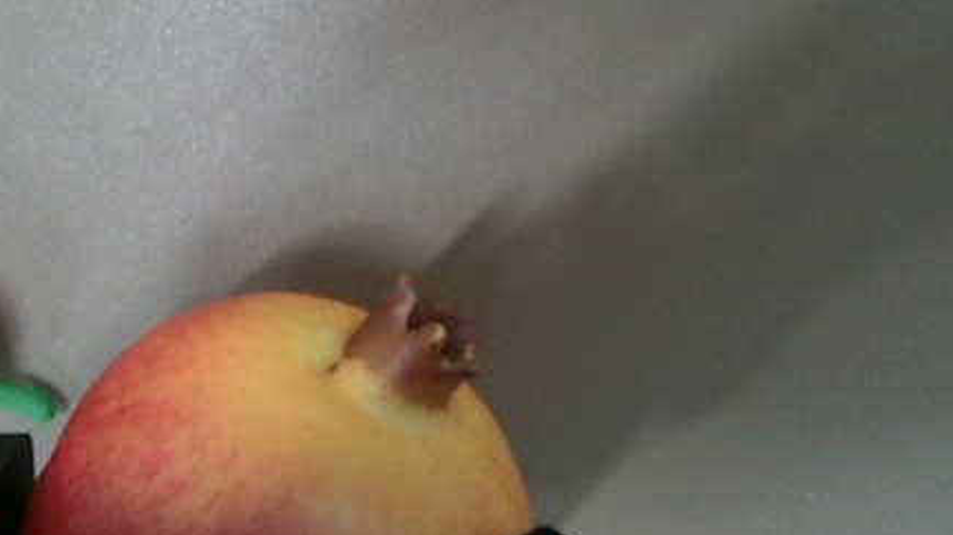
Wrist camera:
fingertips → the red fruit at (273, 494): 0.052m
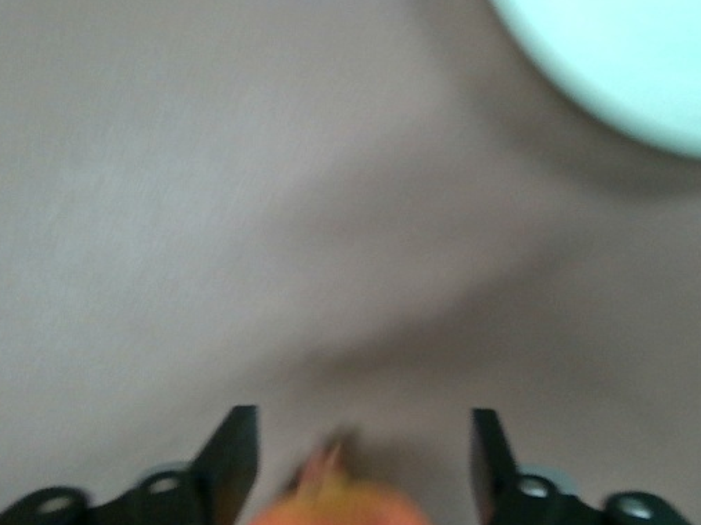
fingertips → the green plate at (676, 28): 0.193m
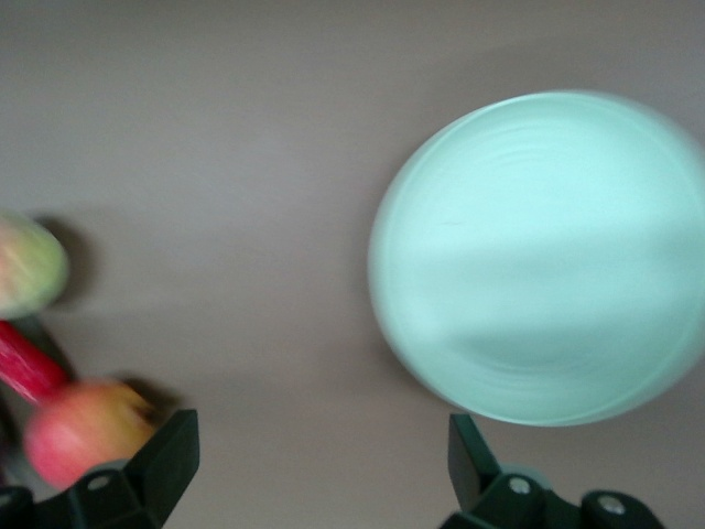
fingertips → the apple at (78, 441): 0.245m
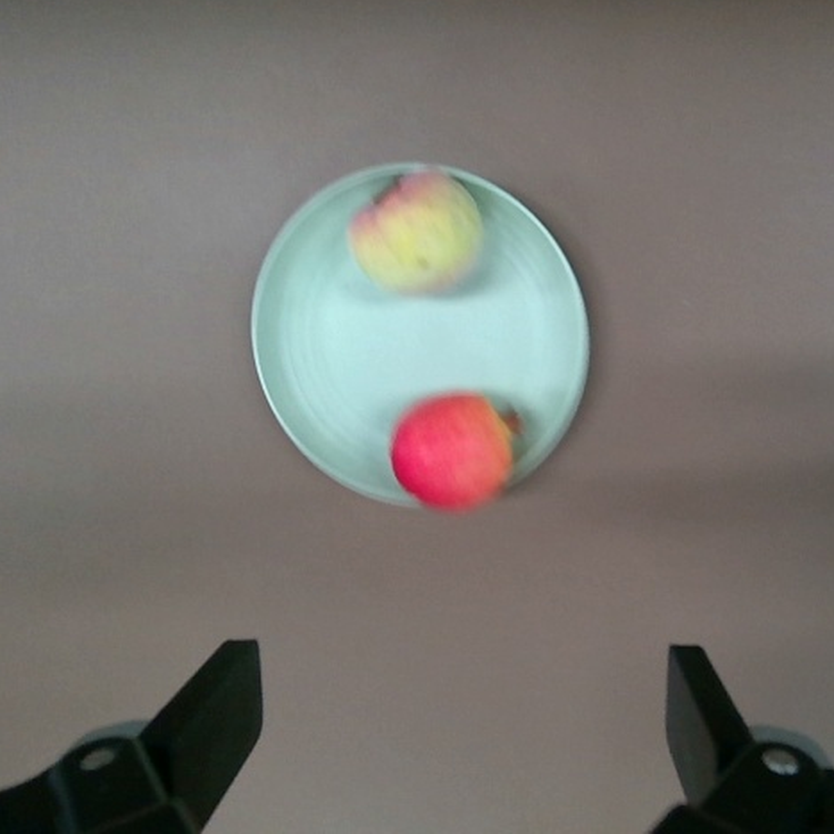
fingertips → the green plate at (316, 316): 0.369m
